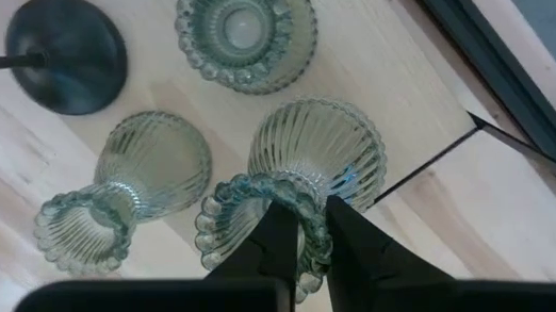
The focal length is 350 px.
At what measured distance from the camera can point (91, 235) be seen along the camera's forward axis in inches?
5.89

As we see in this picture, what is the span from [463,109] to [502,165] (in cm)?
4.7

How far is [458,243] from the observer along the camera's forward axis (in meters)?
0.233

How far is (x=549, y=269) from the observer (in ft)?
0.775

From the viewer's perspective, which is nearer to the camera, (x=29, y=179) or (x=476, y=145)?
(x=476, y=145)

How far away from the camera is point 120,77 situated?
8.13 inches

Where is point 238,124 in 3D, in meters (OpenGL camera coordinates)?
(-0.025, 0.020, -0.215)

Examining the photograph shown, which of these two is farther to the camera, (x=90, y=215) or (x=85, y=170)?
(x=85, y=170)

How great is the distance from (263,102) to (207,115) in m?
0.036

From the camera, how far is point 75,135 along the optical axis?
27.2 centimetres

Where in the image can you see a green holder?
(301,175)

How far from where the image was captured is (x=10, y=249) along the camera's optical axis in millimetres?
309

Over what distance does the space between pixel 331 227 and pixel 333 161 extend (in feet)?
0.115

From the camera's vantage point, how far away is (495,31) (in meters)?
0.196

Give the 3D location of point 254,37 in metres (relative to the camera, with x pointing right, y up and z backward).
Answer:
(-0.012, 0.058, -0.169)

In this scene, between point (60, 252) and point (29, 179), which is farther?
point (29, 179)

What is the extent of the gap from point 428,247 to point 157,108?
202mm

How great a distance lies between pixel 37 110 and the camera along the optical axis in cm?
26.7
